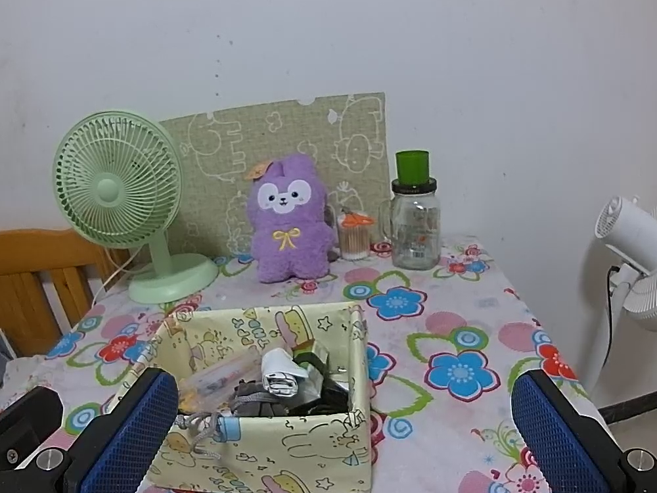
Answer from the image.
What's the actual width across the purple plush toy located at 294,238?
(1) 0.20 meters
(2) 0.12 meters
(2)
nearer the camera? the green cap located at 414,167 or the green fan located at 115,173
(1) the green cap
(2) the green fan
(2)
distance from camera to the purple plush toy located at 294,238?
(1) 0.11 meters
(2) 0.64 meters
(3) 0.19 meters
(4) 0.35 meters
(2)
